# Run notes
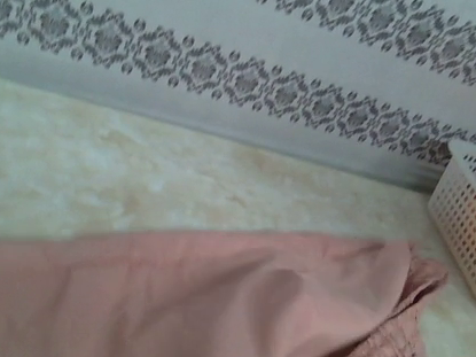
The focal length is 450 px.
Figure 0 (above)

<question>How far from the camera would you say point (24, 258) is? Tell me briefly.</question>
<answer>Approximately 13.8 inches.</answer>
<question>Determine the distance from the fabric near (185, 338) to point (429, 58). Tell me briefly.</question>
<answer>Looks like 19.4 inches.</answer>
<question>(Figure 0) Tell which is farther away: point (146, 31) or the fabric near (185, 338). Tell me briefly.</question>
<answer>Point (146, 31) is further.</answer>
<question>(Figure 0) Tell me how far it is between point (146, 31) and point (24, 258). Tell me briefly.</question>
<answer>Roughly 11.8 inches in a straight line.</answer>
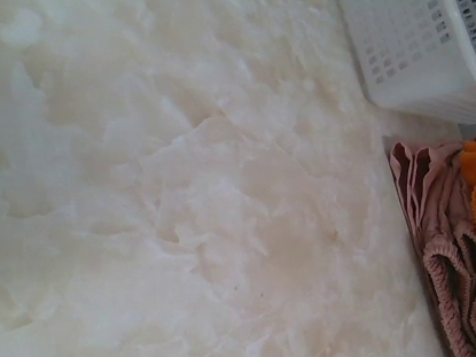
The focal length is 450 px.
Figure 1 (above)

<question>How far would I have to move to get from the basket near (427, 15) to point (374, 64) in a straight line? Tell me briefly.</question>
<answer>Best guess: 2.6 inches.</answer>
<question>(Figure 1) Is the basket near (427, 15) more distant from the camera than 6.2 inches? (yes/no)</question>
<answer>yes</answer>
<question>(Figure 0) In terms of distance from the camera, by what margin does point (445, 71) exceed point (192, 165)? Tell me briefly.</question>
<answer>Point (445, 71) is farther by 3.8 inches.</answer>
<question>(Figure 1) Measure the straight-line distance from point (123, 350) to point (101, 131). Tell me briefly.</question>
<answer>About 4.2 inches apart.</answer>
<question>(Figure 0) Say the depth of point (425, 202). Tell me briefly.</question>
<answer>Roughly 28.5 inches from the viewpoint.</answer>
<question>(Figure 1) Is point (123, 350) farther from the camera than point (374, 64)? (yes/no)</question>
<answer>no</answer>
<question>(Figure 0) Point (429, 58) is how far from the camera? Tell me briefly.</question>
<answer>Close to 24.3 inches.</answer>
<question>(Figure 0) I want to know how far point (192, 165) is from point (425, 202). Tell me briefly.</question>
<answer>Around 15.6 inches, point to point.</answer>
